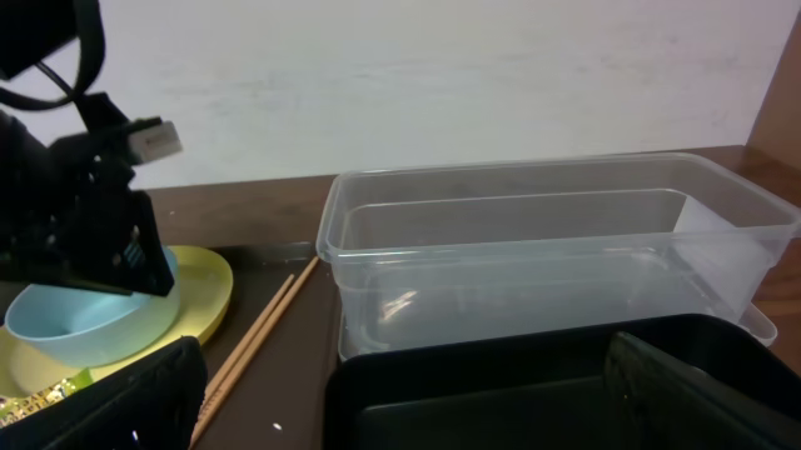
Measured from the fingertips, the black tray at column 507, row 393 is two hundred two millimetres away.
Centering the tool tip on the yellow plate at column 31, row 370 calls for a sideways translation of two hundred eighty-three millimetres to the left.
The yellow plate sits three hundred eleven millimetres from the camera.
